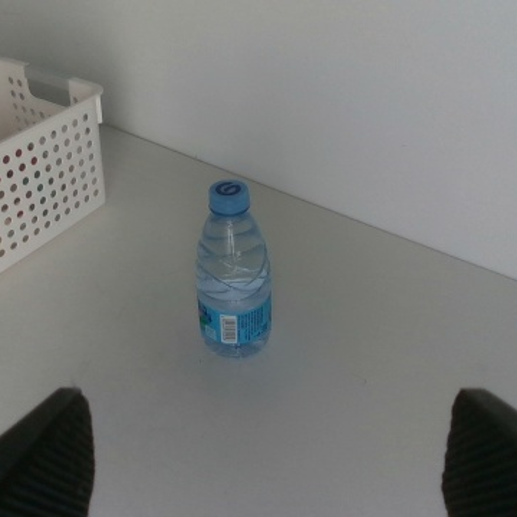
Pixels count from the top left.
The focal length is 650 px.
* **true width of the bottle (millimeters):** 59
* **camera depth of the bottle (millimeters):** 502
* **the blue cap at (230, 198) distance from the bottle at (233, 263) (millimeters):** 52
